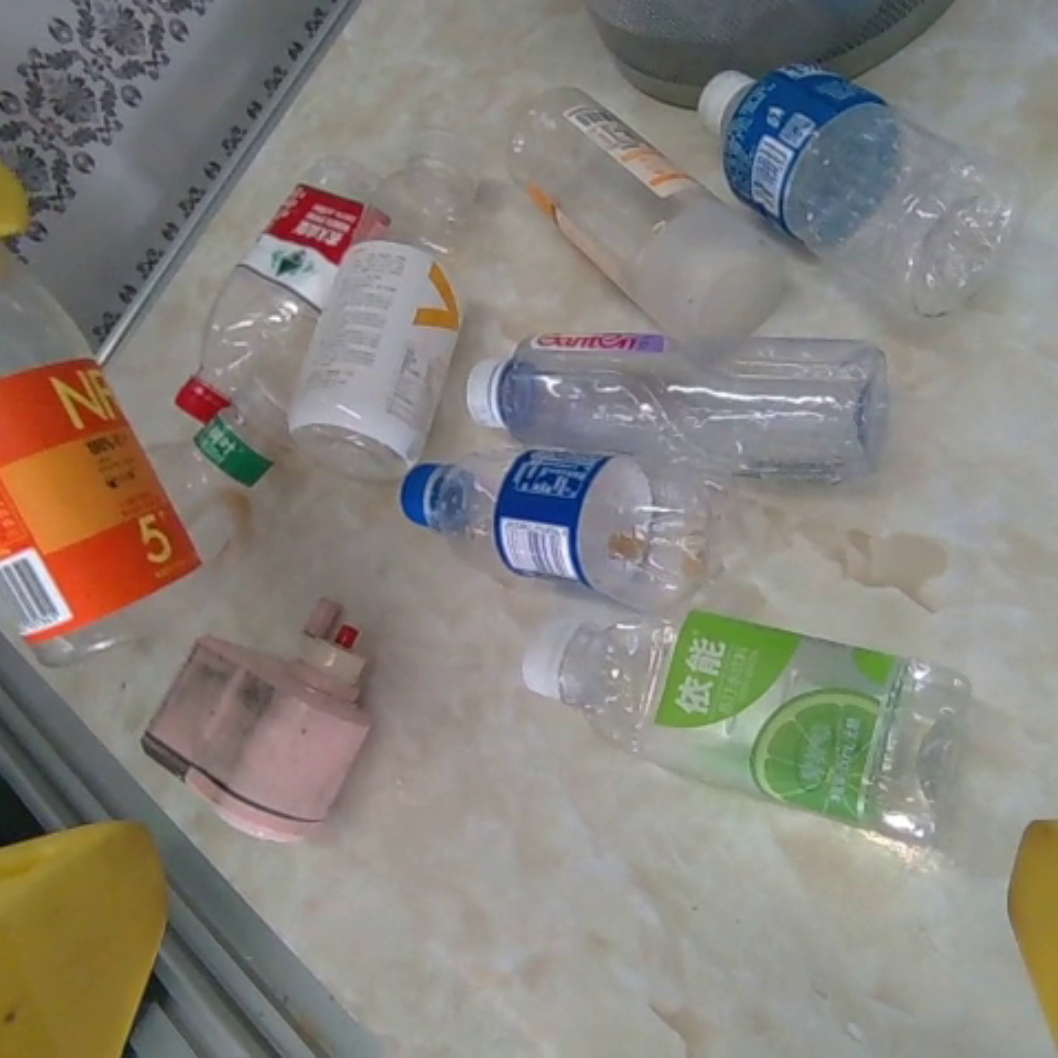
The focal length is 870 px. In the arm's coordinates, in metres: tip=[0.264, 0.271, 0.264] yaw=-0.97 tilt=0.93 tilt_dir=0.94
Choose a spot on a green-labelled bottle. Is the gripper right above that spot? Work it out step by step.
Green-labelled bottle: pixel (770, 717)
Going straight down, the gripper lands at: (867, 893)
Error right in the picture ≈ -0.018 m
Error up in the picture ≈ 0.053 m
Picture right, in the arm's axes = (cos(yaw), sin(yaw)) = (cos(-0.97), sin(-0.97)) = (0.565, -0.825)
Picture up, in the arm's axes = (-sin(yaw), cos(yaw)) = (0.825, 0.565)
Move = error right × picture right + error up × picture up = -0.018 × (0.565, -0.825) + 0.053 × (0.825, 0.565) = (0.034, 0.045) m
New position = tip + move = (0.264, 0.271) + (0.034, 0.045) = (0.298, 0.316) m
Length of the move = √(0.034² + 0.045²) = 0.056 m
Lined up (within 0.02 m)? 0.056 ≥ 0.02, so no
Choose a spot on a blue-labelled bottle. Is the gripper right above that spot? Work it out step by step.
Blue-labelled bottle: pixel (558, 527)
Going straight down, the gripper lands at: (867, 893)
Error right in the picture ≈ -0.092 m
Error up in the picture ≈ 0.132 m
Picture right, in the arm's axes = (cos(yaw), sin(yaw)) = (cos(-0.97), sin(-0.97)) = (0.565, -0.825)
Picture up, in the arm's axes = (-sin(yaw), cos(yaw)) = (0.825, 0.565)
Move = error right × picture right + error up × picture up = -0.092 × (0.565, -0.825) + 0.132 × (0.825, 0.565) = (0.057, 0.150) m
New position = tip + move = (0.264, 0.271) + (0.057, 0.150) = (0.321, 0.421) m
Length of the move = √(0.057² + 0.150²) = 0.160 m
Lined up (within 0.02 m)? 0.160 ≥ 0.02, so no
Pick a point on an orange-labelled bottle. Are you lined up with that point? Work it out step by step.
Orange-labelled bottle: pixel (45, 497)
Going straight down, the gripper lands at: (867, 893)
Error right in the picture ≈ -0.197 m
Error up in the picture ≈ 0.107 m
Picture right, in the arm's axes = (cos(yaw), sin(yaw)) = (cos(-0.97), sin(-0.97)) = (0.565, -0.825)
Picture up, in the arm's axes = (-sin(yaw), cos(yaw)) = (0.825, 0.565)
Move = error right × picture right + error up × picture up = -0.197 × (0.565, -0.825) + 0.107 × (0.825, 0.565) = (-0.023, 0.223) m
New position = tip + move = (0.264, 0.271) + (-0.023, 0.223) = (0.241, 0.494) m
Length of the move = √((-0.023)² + 0.223²) = 0.224 m
Lined up (within 0.02 m)? 0.224 ≥ 0.02, so no
